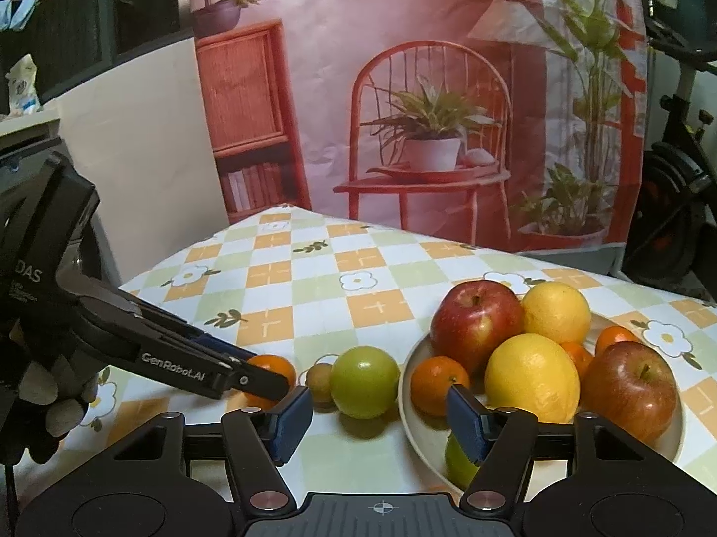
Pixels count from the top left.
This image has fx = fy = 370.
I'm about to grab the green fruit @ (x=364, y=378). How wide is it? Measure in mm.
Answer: Close to 42 mm.
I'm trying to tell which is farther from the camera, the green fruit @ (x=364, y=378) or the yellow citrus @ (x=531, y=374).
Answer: The green fruit, I'd say.
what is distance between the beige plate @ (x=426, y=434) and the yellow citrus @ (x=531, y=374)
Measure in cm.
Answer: Close to 7.1 cm.
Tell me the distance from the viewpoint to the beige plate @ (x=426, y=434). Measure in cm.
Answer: Close to 20.9 cm.
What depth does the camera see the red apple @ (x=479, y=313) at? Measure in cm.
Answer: 22.8 cm from the camera.
